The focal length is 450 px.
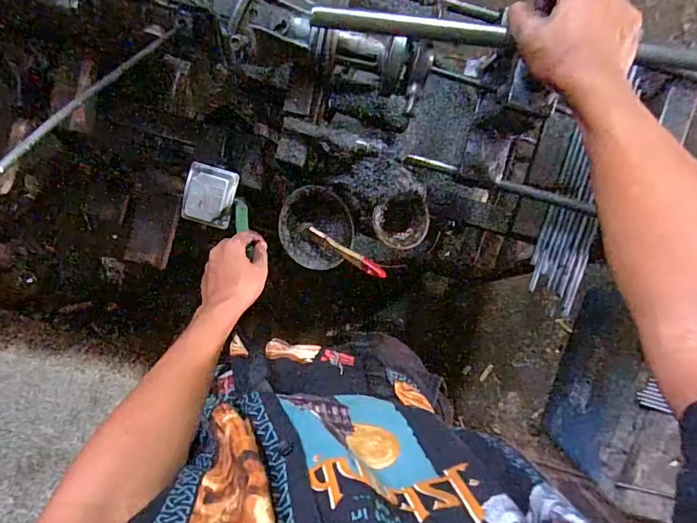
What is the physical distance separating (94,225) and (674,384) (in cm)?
133.1

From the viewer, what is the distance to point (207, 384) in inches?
16.97

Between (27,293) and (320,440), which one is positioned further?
(27,293)

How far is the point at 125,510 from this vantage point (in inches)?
11.93

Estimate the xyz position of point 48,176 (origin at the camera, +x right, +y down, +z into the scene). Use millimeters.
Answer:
(-844, -240, 1199)

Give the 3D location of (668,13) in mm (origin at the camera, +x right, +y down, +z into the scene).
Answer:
(930, -723, 1360)

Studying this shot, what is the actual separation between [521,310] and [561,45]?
0.43 m

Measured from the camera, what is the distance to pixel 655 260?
279 millimetres

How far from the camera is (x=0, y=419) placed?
79.4 centimetres

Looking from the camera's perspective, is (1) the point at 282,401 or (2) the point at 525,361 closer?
(1) the point at 282,401

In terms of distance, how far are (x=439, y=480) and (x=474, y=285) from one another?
1.593 ft

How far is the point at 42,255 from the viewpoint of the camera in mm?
1235

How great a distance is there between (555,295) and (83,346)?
1164 mm

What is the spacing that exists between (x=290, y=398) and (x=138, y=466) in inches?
4.81

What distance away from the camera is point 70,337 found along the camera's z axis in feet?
3.92

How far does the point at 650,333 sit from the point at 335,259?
0.48 m

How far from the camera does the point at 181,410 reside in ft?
1.23

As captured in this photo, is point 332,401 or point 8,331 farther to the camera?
point 8,331

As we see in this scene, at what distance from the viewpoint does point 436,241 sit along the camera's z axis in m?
0.75

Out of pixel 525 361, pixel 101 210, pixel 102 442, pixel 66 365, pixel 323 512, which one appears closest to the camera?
pixel 323 512

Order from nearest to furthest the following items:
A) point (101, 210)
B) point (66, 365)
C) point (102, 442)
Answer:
1. point (102, 442)
2. point (66, 365)
3. point (101, 210)

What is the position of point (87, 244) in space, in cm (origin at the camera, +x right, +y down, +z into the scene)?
(-75.3, -4.9, 123.8)

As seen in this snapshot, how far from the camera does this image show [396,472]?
30.2cm
